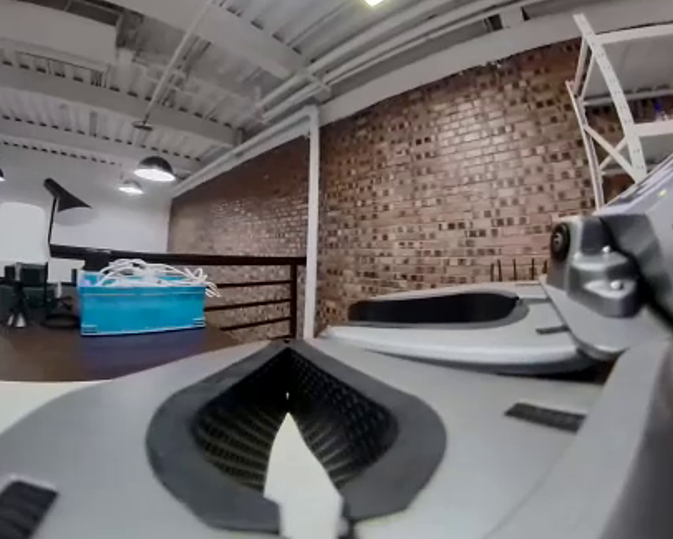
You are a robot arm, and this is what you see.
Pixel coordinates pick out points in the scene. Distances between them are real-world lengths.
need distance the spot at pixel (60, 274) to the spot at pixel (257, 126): Approx. 4.80 meters
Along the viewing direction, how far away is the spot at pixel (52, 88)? Approx. 1.09 meters
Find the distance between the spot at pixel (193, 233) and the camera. Approx. 3.90 meters
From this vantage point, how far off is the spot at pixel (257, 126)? Approx. 2.94 meters
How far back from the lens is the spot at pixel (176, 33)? Approx. 1.22 meters
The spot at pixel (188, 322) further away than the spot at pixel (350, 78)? Nope
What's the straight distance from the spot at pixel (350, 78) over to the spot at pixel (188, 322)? Approx. 2.32 meters
